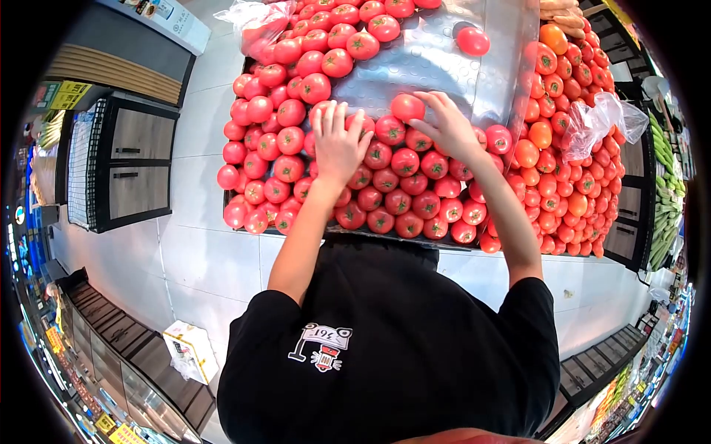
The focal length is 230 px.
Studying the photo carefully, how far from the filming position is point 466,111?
0.431m

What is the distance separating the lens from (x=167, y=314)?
5.556 ft

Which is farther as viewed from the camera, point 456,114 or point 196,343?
point 196,343

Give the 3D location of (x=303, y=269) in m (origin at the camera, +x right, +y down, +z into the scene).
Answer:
(-0.101, 0.072, 0.435)

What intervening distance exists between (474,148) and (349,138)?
0.231 meters

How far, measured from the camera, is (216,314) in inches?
63.53

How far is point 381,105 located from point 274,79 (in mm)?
259

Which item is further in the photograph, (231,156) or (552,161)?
(231,156)

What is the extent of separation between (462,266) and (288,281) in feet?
4.839

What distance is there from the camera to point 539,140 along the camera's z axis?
0.362 metres

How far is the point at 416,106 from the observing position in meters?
0.401

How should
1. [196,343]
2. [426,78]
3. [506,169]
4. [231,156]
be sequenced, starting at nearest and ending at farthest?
1. [426,78]
2. [506,169]
3. [231,156]
4. [196,343]

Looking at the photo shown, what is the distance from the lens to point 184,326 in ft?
5.256

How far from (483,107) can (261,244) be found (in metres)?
1.509

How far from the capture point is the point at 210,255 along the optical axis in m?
1.607

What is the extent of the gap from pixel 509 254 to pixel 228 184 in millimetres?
681

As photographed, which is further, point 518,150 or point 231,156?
point 231,156

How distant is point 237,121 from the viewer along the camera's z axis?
49.3 centimetres

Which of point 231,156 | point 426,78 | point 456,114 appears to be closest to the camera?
point 456,114

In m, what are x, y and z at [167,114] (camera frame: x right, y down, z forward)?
(-1.528, -0.963, 1.185)

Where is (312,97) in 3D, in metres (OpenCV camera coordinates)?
(-0.088, -0.282, 0.410)

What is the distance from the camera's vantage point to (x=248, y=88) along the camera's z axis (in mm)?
442

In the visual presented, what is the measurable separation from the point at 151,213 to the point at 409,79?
6.424 feet
